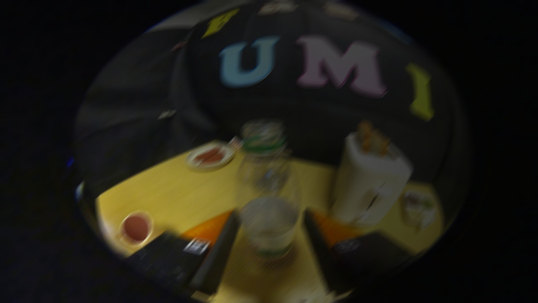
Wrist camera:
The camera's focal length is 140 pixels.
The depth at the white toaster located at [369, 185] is 167 millimetres.
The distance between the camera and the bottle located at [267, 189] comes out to 97 millimetres.
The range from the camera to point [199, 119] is 755 millimetres.
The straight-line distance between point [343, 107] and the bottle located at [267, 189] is 474 millimetres.
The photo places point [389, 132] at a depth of 375 millimetres.
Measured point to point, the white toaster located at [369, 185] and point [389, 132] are 392 millimetres apart.
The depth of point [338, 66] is 351 millimetres.
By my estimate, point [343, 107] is 421 millimetres from the camera.
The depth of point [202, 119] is 749 millimetres.
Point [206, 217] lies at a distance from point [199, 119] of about 740 millimetres.
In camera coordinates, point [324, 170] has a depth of 423 millimetres.
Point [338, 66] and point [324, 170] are 443 millimetres apart.
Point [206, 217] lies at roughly 246 millimetres from the camera.
